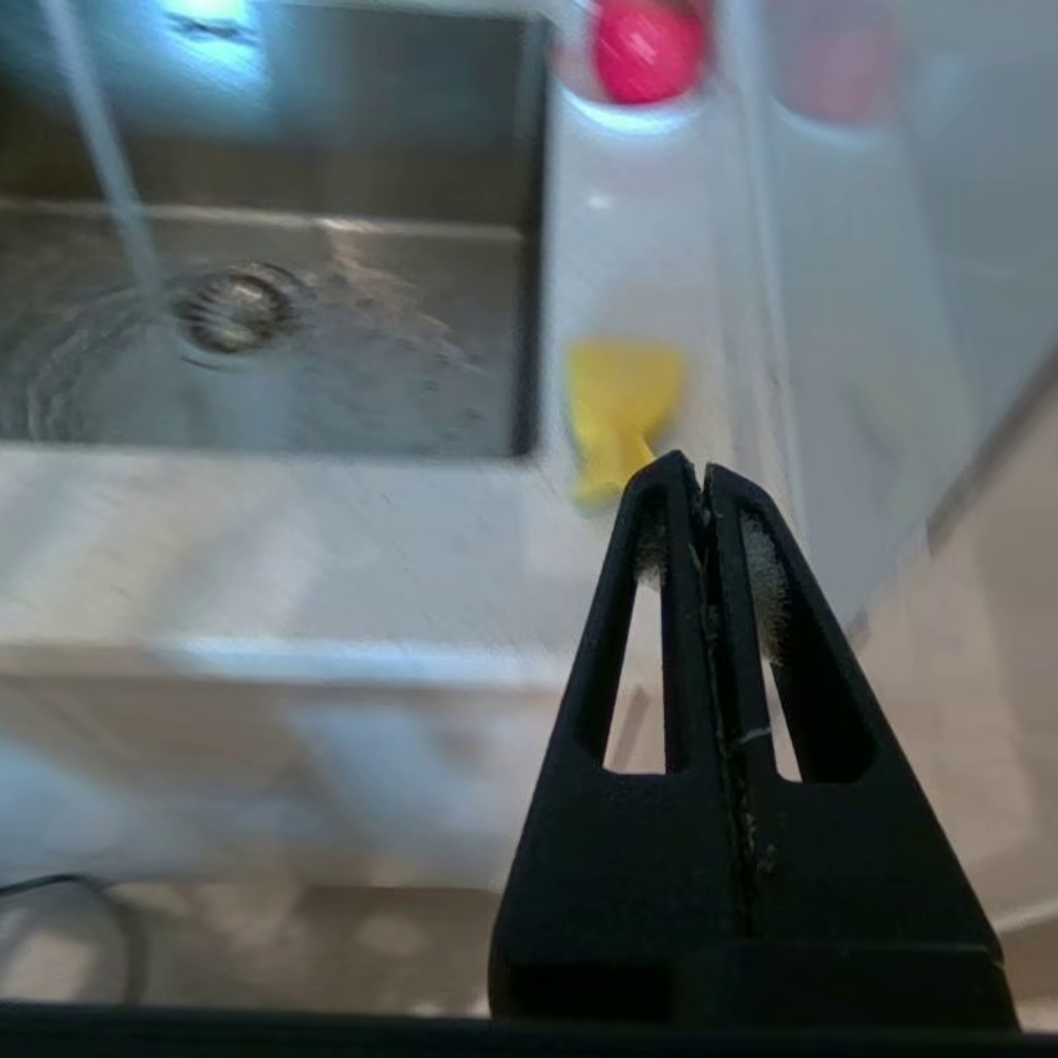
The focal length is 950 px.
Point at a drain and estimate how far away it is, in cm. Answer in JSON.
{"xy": [234, 310], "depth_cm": 79.4}
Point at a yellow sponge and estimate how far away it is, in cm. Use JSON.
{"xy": [620, 372], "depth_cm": 50.6}
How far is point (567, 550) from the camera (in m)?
0.479
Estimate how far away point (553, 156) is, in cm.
59.9
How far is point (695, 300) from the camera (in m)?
0.547
